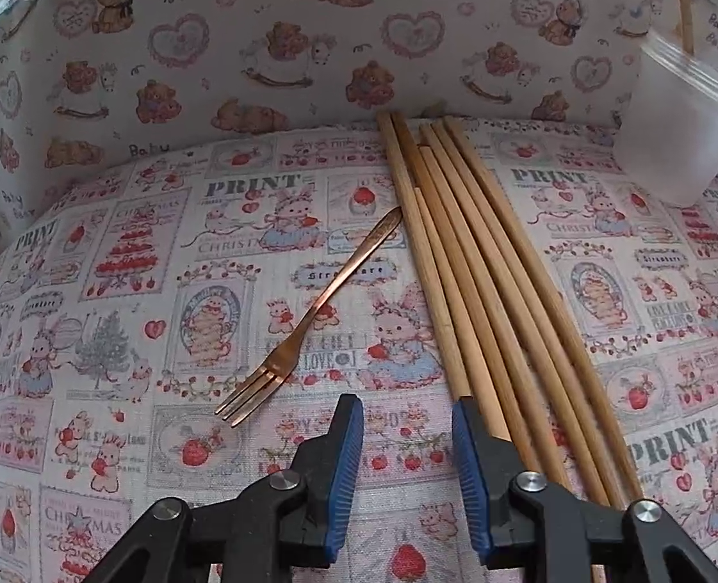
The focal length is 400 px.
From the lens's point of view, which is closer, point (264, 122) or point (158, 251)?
point (158, 251)

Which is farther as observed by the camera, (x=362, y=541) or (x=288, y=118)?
(x=288, y=118)

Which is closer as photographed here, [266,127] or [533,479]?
[533,479]

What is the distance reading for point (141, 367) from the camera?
14.5cm

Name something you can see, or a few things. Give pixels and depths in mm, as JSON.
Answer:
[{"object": "copper fork", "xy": [317, 307], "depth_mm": 157}]

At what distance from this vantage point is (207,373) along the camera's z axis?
0.472 ft

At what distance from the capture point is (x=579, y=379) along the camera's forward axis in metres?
0.137

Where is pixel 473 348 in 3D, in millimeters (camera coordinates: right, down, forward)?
(43, 22, 143)

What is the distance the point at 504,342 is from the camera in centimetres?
14.5

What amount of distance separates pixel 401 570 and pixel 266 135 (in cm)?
23.8

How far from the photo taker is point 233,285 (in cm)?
16.8

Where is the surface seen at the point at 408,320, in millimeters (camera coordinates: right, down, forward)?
(20, 12, 156)

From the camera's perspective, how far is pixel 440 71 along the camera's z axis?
0.213 metres

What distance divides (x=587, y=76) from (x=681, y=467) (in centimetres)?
25.2

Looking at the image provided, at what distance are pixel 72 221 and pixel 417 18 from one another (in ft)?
0.794

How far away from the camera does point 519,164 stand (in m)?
0.218

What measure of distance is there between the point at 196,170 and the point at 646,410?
0.875 ft

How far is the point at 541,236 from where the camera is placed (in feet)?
0.598
